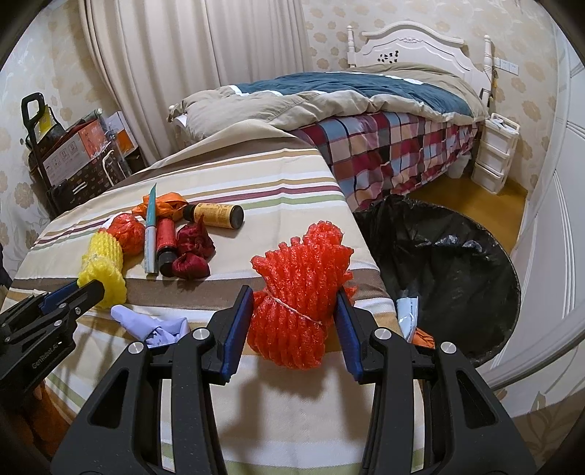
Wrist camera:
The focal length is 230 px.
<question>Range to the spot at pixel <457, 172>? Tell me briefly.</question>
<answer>That's 129.8cm.</answer>
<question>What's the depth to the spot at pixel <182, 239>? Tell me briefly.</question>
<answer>It's roughly 19.1cm from the lens.</answer>
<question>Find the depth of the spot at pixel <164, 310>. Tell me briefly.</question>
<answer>I'd say 15.8cm.</answer>
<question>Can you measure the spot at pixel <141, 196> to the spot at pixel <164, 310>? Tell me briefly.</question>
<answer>25.9cm</answer>
